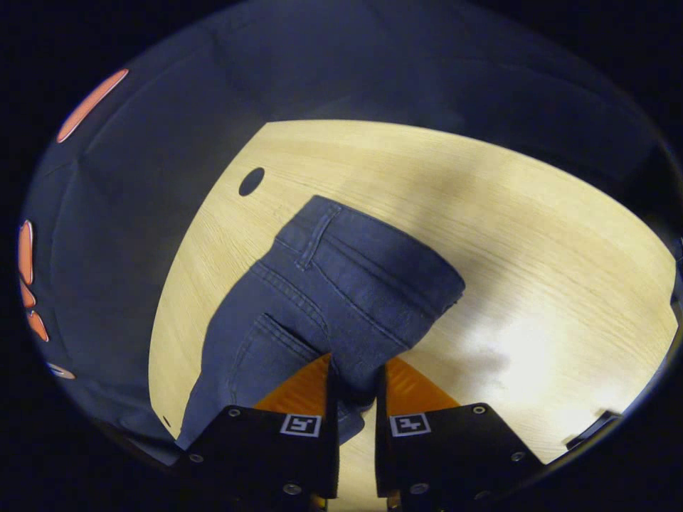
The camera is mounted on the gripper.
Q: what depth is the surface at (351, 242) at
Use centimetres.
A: 17.8
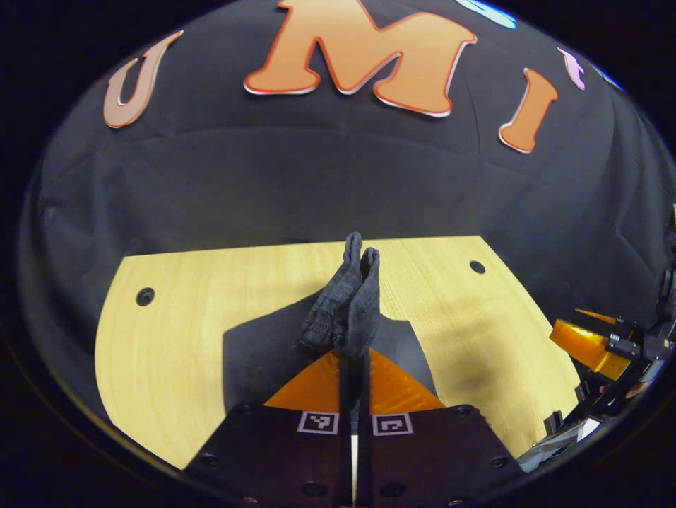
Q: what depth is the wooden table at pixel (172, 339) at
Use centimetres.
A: 34.0
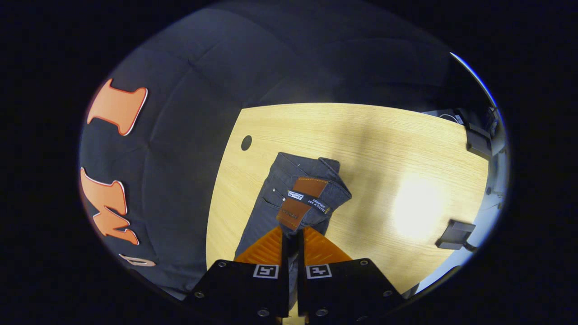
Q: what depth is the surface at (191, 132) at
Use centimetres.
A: 36.5
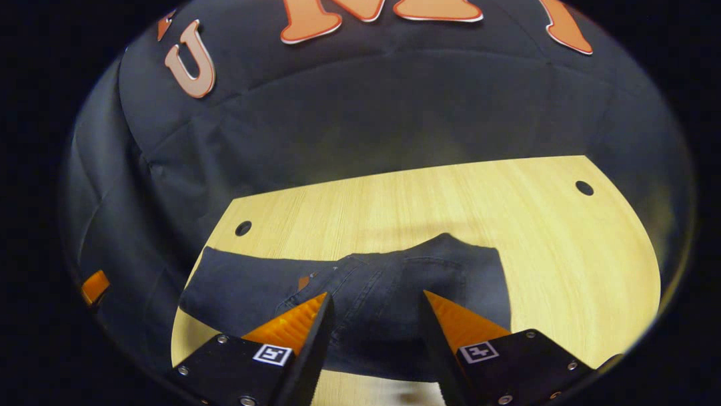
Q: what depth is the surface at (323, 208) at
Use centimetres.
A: 46.6
